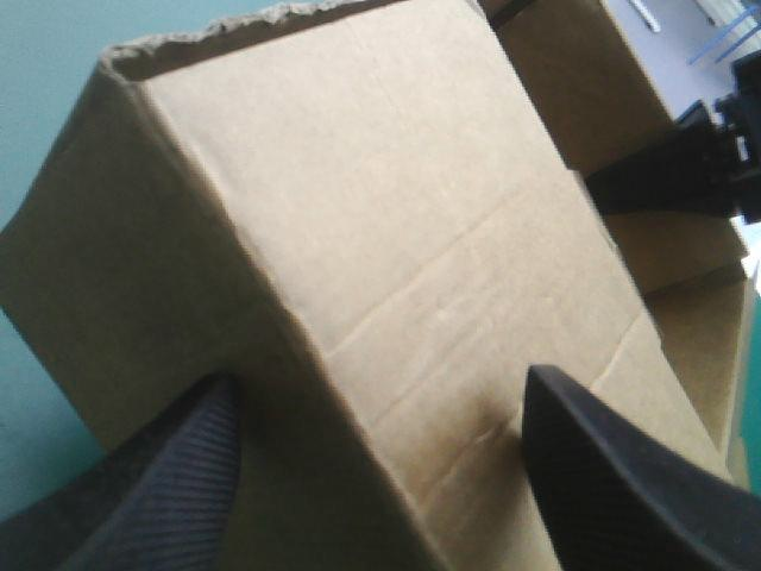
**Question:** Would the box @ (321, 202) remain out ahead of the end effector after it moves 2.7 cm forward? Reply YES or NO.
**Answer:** NO

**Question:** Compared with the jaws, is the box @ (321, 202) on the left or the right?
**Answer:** left

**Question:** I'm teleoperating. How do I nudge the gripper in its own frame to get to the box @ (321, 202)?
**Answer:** 1.2 cm left, then 4.1 cm up, then 1.1 cm forward

